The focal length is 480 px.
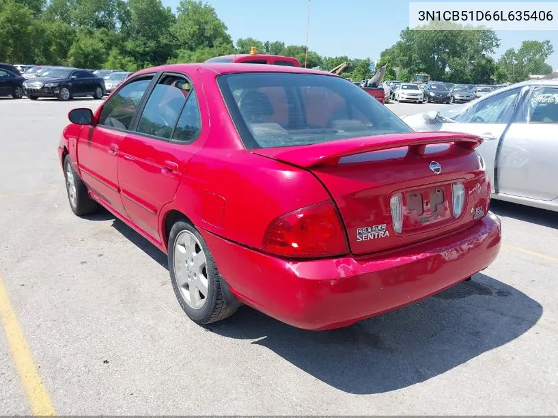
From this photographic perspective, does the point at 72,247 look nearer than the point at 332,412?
No

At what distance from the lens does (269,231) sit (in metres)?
2.28

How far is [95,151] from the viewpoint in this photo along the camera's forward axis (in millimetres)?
4312

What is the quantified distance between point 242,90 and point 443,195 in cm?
137

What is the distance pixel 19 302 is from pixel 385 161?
2698mm

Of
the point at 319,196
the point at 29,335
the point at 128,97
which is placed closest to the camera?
the point at 319,196

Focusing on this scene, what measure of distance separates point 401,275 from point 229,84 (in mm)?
1583

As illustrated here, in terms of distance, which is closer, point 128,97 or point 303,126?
point 303,126

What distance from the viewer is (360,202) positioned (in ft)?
7.53

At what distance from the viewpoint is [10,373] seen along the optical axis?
2572 millimetres

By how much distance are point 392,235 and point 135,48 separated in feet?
226

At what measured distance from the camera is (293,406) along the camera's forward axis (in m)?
2.34

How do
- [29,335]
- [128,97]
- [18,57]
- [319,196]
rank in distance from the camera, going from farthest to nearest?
[18,57], [128,97], [29,335], [319,196]

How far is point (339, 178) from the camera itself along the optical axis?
228 cm

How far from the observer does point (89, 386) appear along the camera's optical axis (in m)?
2.47

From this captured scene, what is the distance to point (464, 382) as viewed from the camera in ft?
8.26

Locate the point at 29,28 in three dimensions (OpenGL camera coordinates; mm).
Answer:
(-22559, 16303, -43177)

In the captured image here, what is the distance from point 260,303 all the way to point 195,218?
0.66 m

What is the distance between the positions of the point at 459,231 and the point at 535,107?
3326mm

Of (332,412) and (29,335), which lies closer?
(332,412)

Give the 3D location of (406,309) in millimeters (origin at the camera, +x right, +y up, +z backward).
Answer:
(878, -696, -3291)

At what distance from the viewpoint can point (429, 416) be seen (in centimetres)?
227

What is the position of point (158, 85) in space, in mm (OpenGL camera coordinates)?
(-910, 934, -3619)
